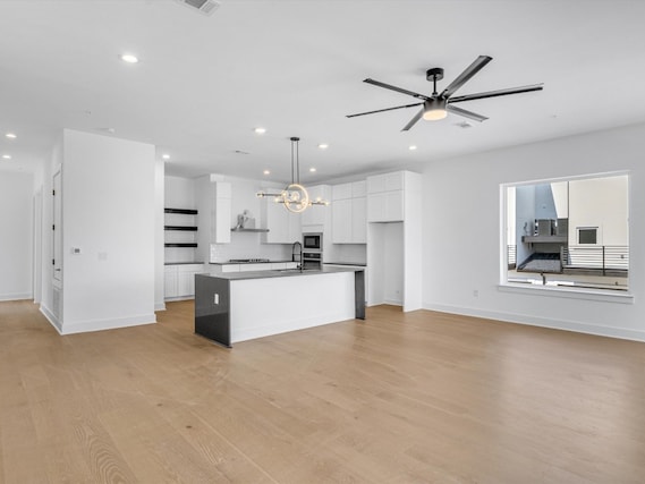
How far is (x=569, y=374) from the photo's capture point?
12.3ft

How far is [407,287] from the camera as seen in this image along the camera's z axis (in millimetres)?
7187

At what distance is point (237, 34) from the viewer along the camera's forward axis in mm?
2843

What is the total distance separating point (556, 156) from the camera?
5.78m

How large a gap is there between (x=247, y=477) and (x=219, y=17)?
2926 mm

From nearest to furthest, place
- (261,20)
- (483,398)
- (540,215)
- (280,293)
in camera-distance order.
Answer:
1. (261,20)
2. (483,398)
3. (280,293)
4. (540,215)

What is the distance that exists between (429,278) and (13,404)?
6349mm

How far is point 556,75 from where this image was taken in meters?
3.58

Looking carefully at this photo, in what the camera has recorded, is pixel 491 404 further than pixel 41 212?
No

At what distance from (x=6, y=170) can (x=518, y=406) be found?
33.9 ft

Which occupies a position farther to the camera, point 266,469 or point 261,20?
point 261,20

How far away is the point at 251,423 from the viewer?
8.84 feet

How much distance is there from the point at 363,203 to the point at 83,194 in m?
5.06

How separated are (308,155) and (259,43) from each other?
384 centimetres

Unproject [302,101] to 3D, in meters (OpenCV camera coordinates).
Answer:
(-0.23, -1.56, 4.20)

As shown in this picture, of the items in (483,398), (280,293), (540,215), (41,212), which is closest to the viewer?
(483,398)

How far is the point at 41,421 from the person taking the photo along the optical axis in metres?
2.72

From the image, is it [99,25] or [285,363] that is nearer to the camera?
[99,25]

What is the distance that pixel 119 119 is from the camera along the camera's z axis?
4.78m

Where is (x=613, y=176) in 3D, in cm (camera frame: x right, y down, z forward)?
(415, -94, 545)

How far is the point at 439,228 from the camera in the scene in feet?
23.7

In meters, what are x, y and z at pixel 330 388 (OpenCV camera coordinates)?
(0.07, 1.30, 3.36)

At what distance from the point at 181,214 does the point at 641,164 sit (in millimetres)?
8435
